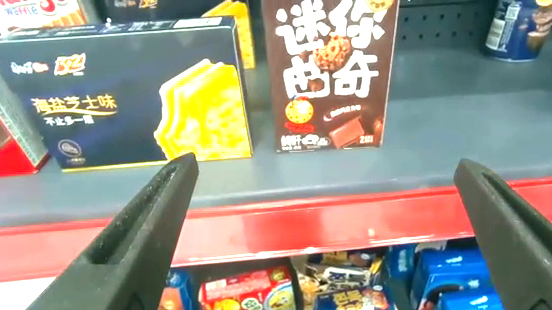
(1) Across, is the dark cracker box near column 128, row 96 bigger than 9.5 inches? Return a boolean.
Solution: False
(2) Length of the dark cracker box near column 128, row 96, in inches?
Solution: Roughly 6.4 inches
